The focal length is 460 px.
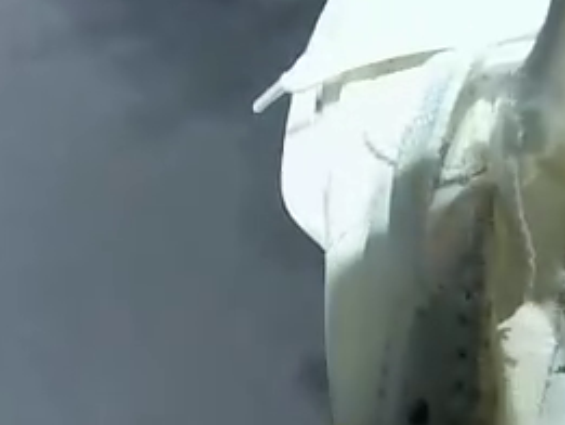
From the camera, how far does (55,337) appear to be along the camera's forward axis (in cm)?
27.0

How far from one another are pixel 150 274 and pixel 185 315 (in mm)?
33

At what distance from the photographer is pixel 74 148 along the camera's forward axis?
0.30m

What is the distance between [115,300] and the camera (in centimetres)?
26.0

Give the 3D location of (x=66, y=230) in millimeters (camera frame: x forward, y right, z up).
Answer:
(284, -146, -8)

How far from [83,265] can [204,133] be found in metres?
0.11

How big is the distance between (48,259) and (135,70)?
137 mm

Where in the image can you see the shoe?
[429, 295]

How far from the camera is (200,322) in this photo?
241mm

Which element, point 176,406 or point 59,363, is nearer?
point 176,406

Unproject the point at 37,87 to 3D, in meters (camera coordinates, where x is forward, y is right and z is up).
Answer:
(0.330, -0.205, 0.105)

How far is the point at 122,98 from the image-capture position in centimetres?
29.5

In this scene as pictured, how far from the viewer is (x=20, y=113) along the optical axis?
33.0 centimetres

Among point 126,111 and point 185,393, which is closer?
point 185,393

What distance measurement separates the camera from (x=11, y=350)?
0.28 metres

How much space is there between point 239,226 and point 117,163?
9.9 cm

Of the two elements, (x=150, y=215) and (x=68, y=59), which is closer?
(x=150, y=215)

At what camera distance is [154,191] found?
0.879 ft
